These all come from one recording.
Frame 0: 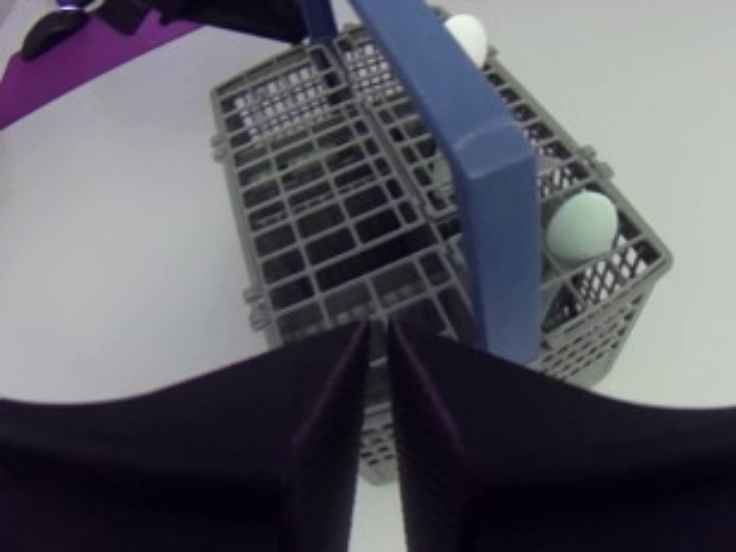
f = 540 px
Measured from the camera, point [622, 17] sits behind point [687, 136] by 9.1cm.
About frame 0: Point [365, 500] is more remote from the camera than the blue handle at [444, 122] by 15.7cm.
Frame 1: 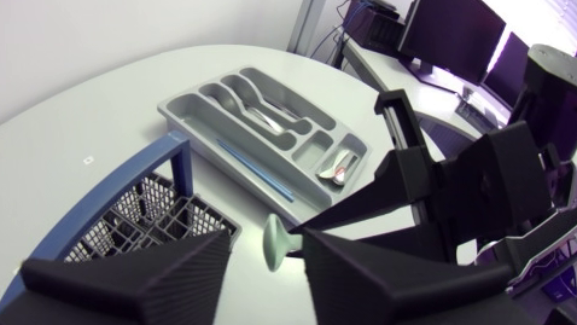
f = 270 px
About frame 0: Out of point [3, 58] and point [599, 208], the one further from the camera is point [3, 58].
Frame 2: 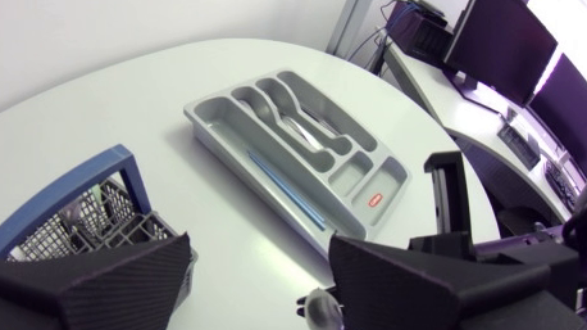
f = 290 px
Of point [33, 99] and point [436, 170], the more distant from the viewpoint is point [33, 99].
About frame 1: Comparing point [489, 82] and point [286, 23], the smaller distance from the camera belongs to point [286, 23].
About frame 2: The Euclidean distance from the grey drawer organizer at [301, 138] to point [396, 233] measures 24.3cm.
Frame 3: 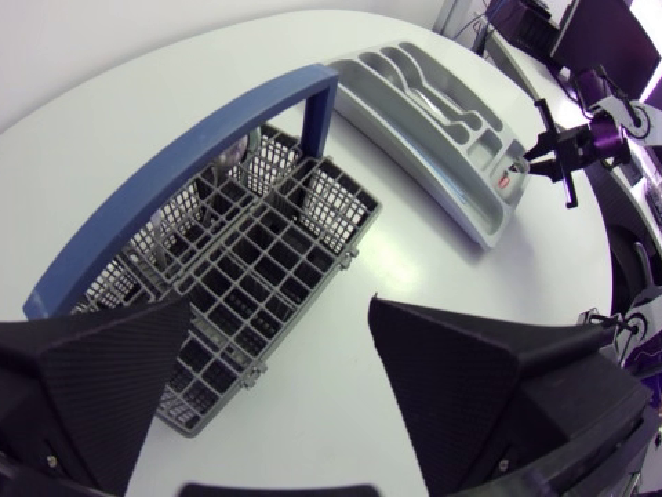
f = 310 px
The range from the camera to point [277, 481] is 23.9cm.
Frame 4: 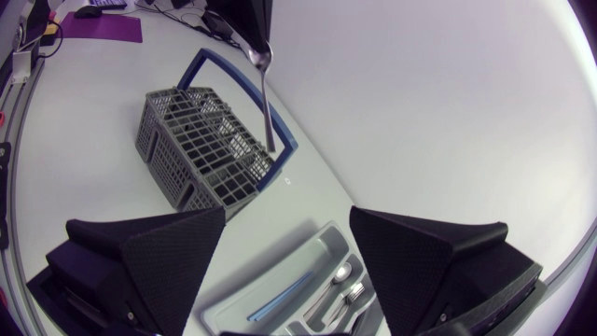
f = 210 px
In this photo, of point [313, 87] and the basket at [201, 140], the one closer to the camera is the basket at [201, 140].
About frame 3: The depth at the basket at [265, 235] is 21.4cm.
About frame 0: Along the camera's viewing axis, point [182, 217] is 41.0cm out.
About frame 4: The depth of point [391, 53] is 60.4cm.
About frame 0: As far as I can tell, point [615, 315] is 19.2cm from the camera.
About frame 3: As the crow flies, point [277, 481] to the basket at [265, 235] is 23.6cm.
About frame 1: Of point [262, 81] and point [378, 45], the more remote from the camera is point [378, 45].
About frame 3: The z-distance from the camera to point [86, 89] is 36.1cm.
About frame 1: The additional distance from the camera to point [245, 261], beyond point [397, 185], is 22.5cm.
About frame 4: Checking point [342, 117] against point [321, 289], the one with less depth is point [321, 289].
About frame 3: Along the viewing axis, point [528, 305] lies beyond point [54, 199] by 11.3cm.
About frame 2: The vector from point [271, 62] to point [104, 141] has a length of 47.2cm.
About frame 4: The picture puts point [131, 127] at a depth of 32.9cm.
